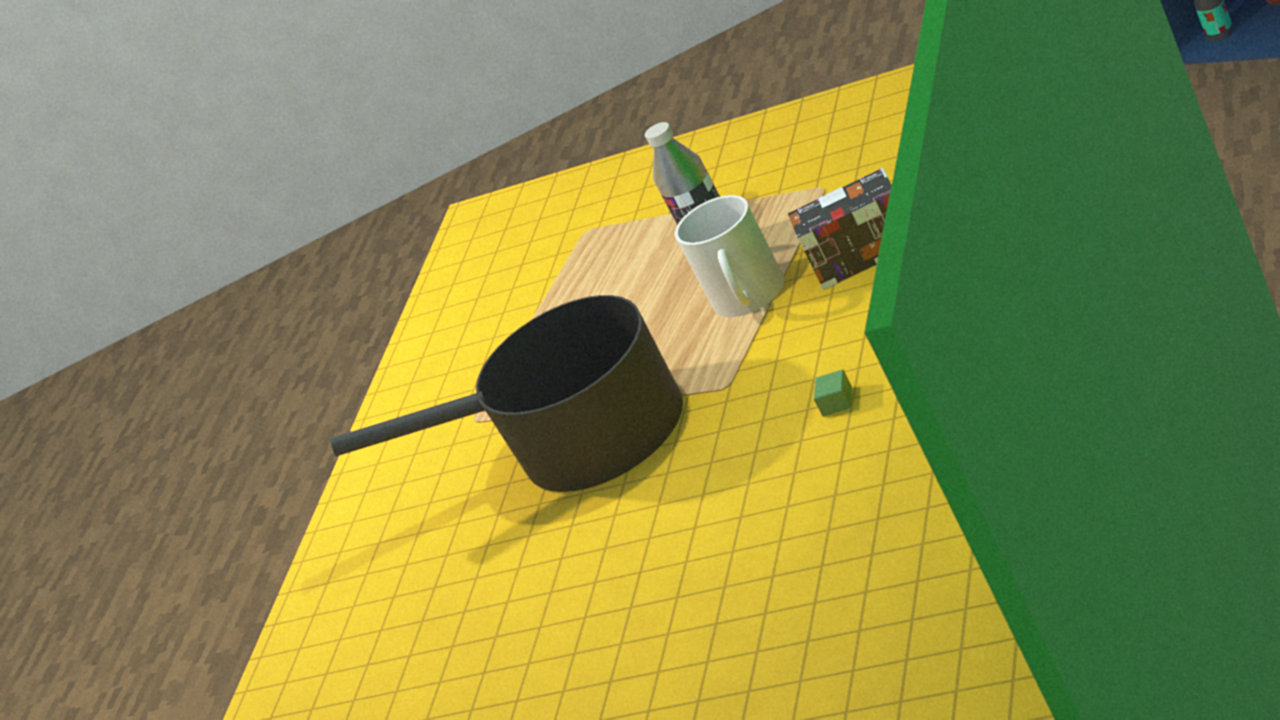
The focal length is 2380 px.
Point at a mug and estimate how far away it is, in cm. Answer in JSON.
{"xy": [730, 256], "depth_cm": 266.4}
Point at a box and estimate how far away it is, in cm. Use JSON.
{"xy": [844, 228], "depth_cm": 264.2}
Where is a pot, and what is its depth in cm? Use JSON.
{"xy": [552, 373], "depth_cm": 269.9}
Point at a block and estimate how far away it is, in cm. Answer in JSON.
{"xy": [832, 392], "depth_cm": 246.2}
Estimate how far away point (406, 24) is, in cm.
507.7
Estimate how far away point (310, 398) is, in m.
4.699
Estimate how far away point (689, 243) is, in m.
2.668
